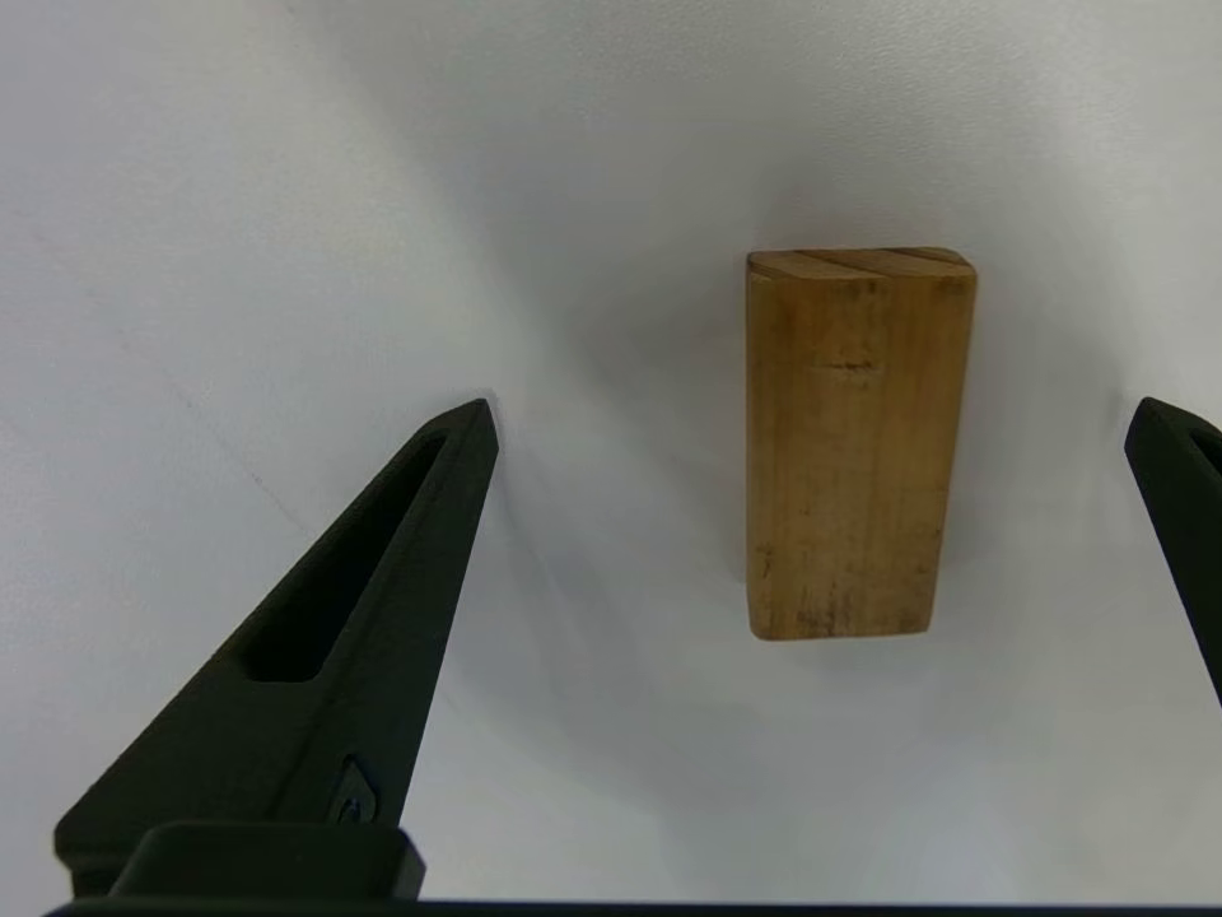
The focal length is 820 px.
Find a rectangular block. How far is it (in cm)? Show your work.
Pixel: (852, 447)
Edge pixels: (746, 443), (955, 443)
Apparent span = 955 - 746 = 209 px
Physical span ~ 3.4 cm
Depth = focal length * physical span / apparent span = 820 * 3.4 / 209 = 13.3 cm
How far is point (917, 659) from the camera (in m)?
0.19
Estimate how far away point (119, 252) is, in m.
0.14
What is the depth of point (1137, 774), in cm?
21.3
